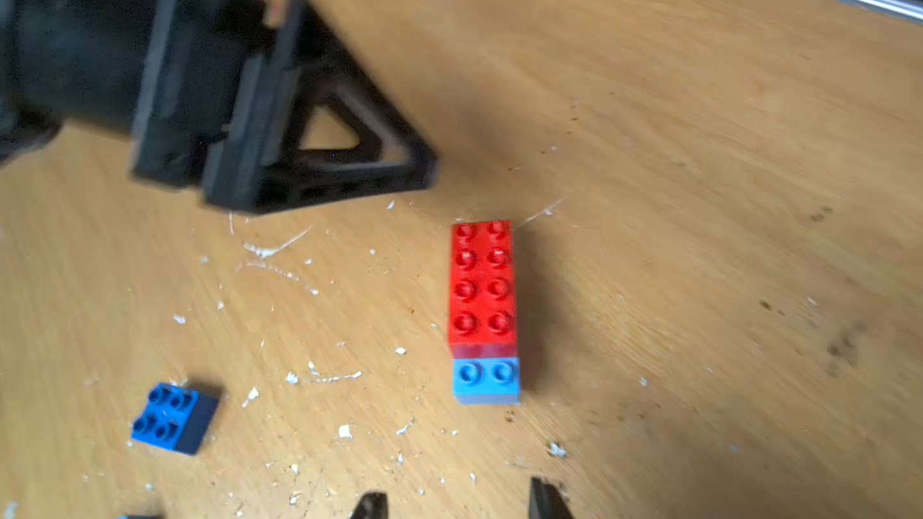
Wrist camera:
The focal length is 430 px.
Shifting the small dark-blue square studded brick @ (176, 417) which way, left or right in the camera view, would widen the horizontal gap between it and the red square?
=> left
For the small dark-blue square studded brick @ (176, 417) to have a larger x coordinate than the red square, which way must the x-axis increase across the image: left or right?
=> left
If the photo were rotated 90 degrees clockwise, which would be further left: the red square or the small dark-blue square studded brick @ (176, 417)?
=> the small dark-blue square studded brick
